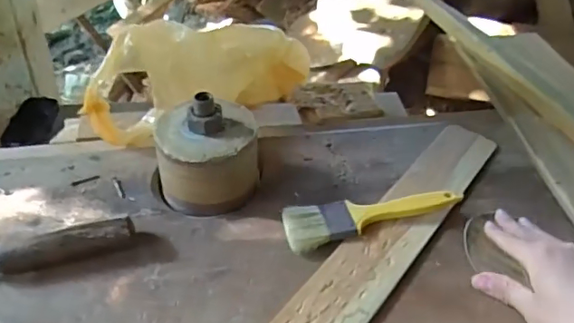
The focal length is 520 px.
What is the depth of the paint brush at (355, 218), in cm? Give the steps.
Edge pixels: (281, 218), (462, 197)
True span across the line of sight ≈ 18.0 cm
Apparent span = √((462 - 281)² + (218 - 197)²) = 182 px
Distance = focal length · true span / apparent span = 520 · 18.0 / 182 = 51.4 cm
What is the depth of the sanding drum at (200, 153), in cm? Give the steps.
Edge pixels: (204, 91), (204, 215)
True span across the line of sight ≈ 12.5 cm
Apparent span = 215 - 91 = 124 px
Distance = focal length · true span / apparent span = 520 · 12.5 / 124 = 52.4 cm
